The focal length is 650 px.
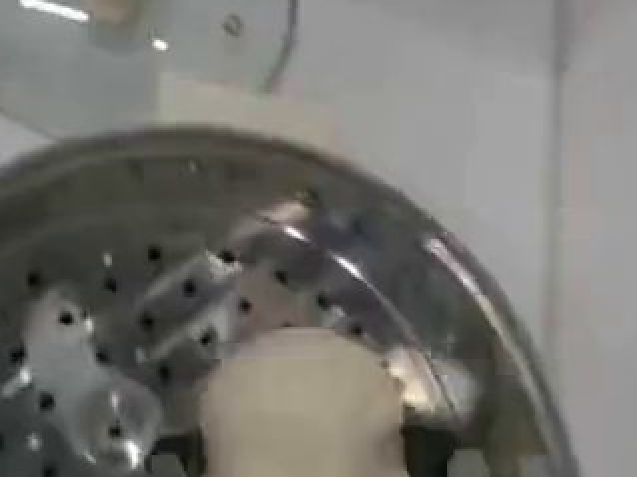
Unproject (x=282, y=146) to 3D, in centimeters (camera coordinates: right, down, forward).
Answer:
(-1.4, -3.5, 25.3)

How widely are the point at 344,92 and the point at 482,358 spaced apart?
12.53 inches

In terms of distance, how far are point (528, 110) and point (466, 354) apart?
39.0 centimetres

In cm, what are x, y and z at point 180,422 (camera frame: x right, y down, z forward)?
(-6.1, 8.1, 27.8)

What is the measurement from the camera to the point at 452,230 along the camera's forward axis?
55.0cm

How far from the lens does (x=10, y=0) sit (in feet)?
1.500

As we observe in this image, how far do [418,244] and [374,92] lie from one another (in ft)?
1.029

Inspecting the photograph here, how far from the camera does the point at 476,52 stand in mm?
614

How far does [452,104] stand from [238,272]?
1.128ft

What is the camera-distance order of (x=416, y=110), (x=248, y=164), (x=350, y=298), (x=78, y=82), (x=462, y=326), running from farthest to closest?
1. (x=416, y=110)
2. (x=78, y=82)
3. (x=350, y=298)
4. (x=462, y=326)
5. (x=248, y=164)

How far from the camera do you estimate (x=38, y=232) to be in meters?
0.274

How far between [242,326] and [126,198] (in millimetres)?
79

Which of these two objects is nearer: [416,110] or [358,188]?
[358,188]

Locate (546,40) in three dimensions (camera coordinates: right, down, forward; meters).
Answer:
(0.216, -0.188, 0.652)

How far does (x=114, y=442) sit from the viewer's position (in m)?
0.265

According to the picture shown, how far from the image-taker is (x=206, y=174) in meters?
0.270

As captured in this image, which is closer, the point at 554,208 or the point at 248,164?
the point at 248,164

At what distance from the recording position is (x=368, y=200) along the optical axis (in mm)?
261

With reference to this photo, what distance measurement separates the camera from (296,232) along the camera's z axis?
30.9 cm

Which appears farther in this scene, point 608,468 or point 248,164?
point 608,468

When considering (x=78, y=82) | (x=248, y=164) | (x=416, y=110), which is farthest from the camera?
(x=416, y=110)

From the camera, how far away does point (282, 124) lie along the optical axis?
0.282m

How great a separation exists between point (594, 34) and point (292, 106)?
43.9cm
